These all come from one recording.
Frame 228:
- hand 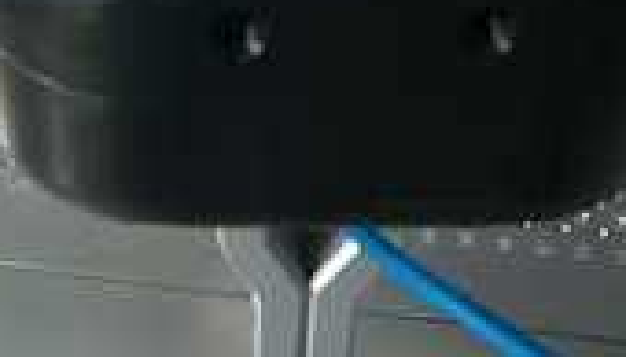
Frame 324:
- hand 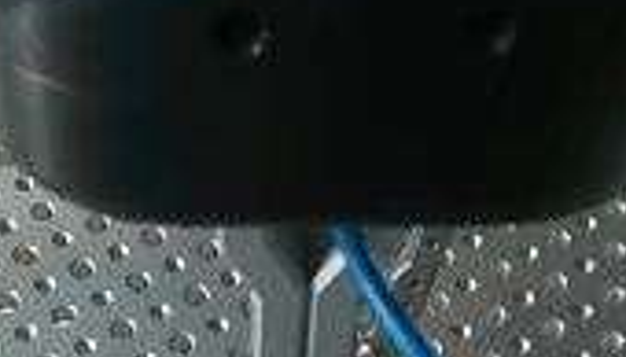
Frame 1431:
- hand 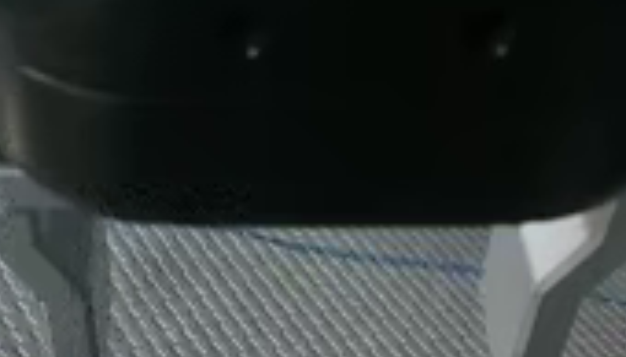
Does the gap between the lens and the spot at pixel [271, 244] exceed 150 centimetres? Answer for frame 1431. no
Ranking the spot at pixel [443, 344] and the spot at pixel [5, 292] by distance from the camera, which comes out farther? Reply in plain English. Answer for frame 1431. Of the spot at pixel [443, 344] and the spot at pixel [5, 292], the more remote from the camera is the spot at pixel [443, 344].
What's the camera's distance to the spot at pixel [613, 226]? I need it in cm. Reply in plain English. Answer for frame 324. The spot at pixel [613, 226] has a depth from the camera of 41.9 centimetres.
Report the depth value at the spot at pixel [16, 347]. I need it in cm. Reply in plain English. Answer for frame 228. From the lens, the spot at pixel [16, 347] is about 52.0 centimetres away.
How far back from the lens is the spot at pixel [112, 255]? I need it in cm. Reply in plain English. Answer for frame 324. The camera is separated from the spot at pixel [112, 255] by 38.3 centimetres.
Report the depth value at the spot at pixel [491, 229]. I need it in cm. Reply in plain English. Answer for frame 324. From the lens, the spot at pixel [491, 229] is about 41.0 centimetres away.
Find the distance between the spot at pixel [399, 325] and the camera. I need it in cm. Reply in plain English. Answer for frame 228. In camera coordinates, the spot at pixel [399, 325] has a depth of 55.4 centimetres.
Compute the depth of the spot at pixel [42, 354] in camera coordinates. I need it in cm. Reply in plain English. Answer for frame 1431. Relative to the camera, the spot at pixel [42, 354] sits at a depth of 64.8 centimetres.
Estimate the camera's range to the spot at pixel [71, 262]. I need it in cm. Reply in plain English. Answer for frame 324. The distance from the camera to the spot at pixel [71, 262] is 37.4 centimetres.
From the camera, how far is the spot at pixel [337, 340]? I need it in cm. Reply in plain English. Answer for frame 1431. Seen from the camera, the spot at pixel [337, 340] lies at a depth of 75.7 centimetres.
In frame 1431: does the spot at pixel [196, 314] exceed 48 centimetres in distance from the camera yes
